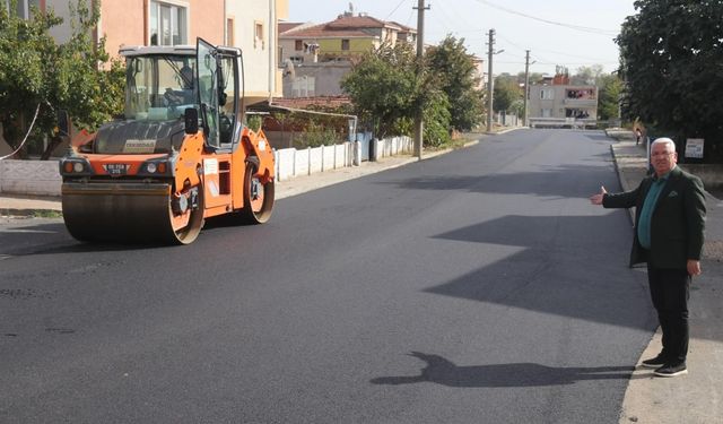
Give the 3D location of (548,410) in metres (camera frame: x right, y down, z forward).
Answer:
(1.29, 1.38, 6.01)

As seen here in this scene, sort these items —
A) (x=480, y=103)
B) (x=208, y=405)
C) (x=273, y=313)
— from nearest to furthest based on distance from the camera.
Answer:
(x=208, y=405) → (x=273, y=313) → (x=480, y=103)

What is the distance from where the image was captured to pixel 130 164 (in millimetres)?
12172

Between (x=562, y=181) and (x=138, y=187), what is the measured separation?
713 inches

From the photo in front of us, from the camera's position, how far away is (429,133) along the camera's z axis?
47.0 meters

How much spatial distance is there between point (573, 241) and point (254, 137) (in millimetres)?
5819

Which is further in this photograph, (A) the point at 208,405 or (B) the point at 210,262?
(B) the point at 210,262

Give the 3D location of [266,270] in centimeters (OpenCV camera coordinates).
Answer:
(-121, 74, 1102)

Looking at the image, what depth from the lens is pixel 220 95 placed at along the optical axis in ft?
46.5

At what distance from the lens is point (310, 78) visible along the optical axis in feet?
188

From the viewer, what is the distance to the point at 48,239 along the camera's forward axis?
13.1 meters

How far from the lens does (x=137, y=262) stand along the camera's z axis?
11.3 m

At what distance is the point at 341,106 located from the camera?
3956cm

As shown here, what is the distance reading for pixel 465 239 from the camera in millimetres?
14414

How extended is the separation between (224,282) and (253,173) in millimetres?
5576

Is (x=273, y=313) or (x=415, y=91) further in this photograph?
(x=415, y=91)

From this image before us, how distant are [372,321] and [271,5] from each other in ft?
86.7

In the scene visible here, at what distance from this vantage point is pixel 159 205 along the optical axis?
12008mm

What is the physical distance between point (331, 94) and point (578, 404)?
5760 centimetres

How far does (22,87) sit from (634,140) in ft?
168

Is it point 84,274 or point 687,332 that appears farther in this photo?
point 84,274

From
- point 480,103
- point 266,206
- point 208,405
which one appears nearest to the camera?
point 208,405

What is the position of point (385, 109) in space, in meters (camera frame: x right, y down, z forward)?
(1.05, -4.46, 37.72)
